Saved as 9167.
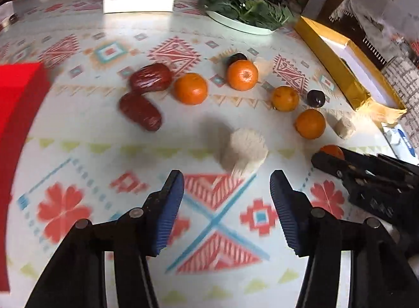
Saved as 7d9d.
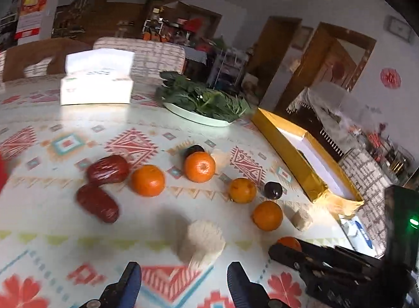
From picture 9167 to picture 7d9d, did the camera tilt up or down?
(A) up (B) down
(A) up
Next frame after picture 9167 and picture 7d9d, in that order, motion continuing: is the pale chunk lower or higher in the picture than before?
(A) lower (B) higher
(A) lower
